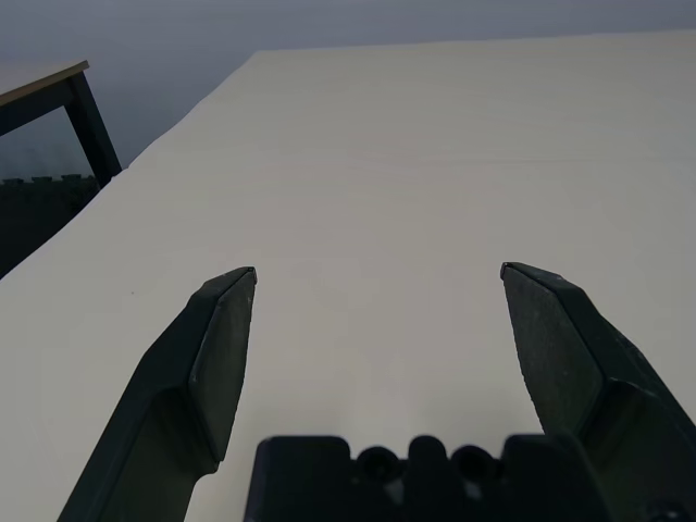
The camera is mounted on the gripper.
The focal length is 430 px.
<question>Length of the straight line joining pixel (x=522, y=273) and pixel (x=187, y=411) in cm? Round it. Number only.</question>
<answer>9</answer>
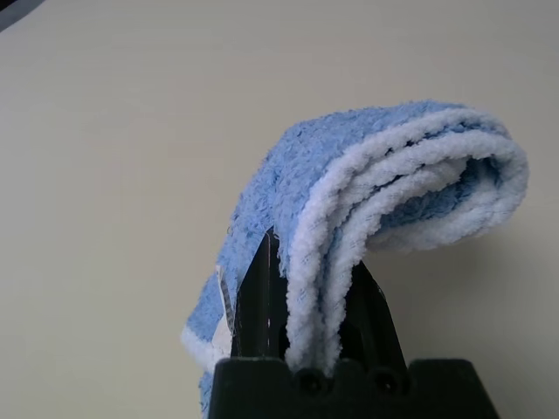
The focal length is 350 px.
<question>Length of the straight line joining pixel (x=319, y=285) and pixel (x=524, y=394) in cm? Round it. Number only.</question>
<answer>17</answer>
